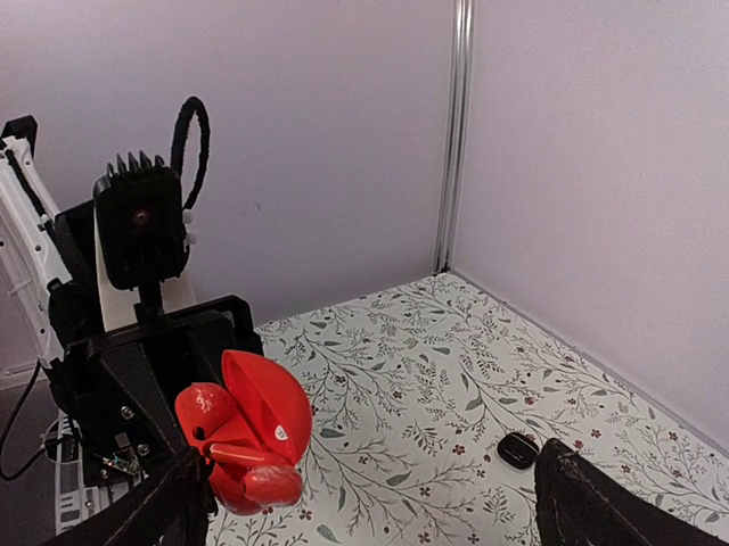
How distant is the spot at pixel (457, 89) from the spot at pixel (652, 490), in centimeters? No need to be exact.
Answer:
About 81 centimeters, straight-line.
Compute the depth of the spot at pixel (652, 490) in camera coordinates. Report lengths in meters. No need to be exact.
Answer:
I'd estimate 0.36 meters.
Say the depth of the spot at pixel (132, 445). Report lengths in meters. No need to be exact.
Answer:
About 0.14 meters.
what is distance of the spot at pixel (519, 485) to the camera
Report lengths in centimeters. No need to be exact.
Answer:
40 centimeters or so.
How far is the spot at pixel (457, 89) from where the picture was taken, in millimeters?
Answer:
About 762 millimeters.
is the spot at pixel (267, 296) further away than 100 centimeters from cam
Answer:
Nope.
